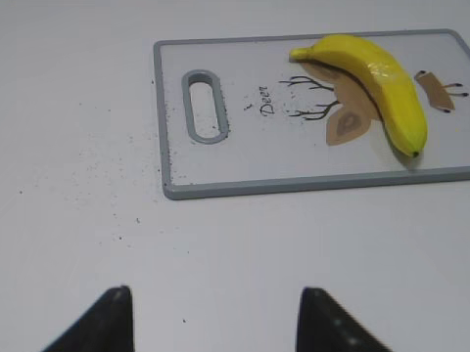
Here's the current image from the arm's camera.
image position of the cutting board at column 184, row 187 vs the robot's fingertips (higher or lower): higher
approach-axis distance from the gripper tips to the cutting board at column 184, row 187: 11.7in
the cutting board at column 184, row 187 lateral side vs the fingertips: left
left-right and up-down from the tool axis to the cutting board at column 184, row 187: left: 0.9in, then down: 2.7in
